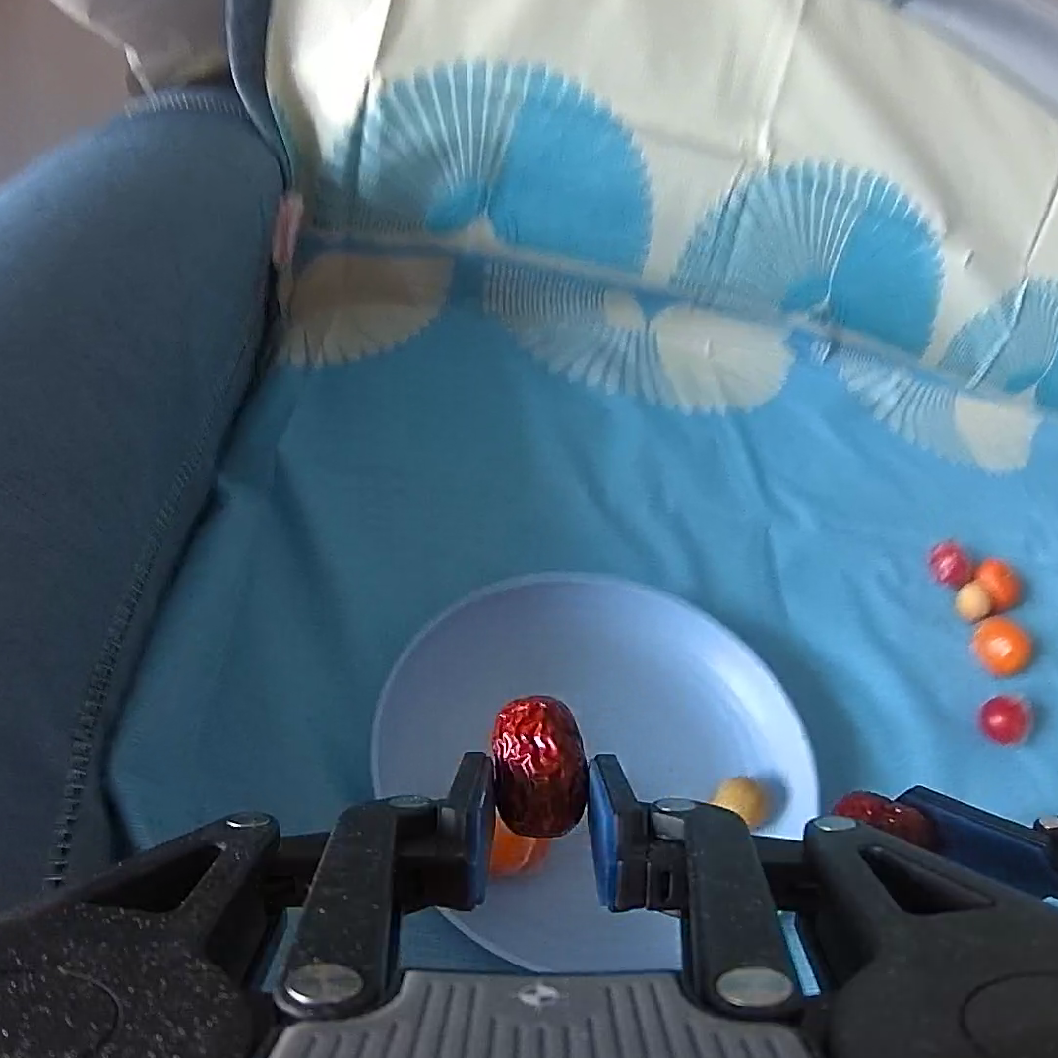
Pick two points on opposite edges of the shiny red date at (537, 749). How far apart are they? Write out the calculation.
Actual span ≈ 2.9 cm
Endpoints: (531, 696), (548, 839)
Apparent span = √((548 − 531)² + (839 − 696)²) = 144 px
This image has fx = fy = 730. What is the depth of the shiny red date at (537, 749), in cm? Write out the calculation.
Distance = focal length × actual span ÷ apparent span = 730 × 2.9 ÷ 144 = 14.7 cm
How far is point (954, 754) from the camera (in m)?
0.371
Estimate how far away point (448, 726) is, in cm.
31.5
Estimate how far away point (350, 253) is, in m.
0.528
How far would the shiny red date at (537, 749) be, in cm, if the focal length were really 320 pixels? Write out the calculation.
Distance = focal length × actual span ÷ apparent span = 320 × 2.9 ÷ 144 = 6.4 cm
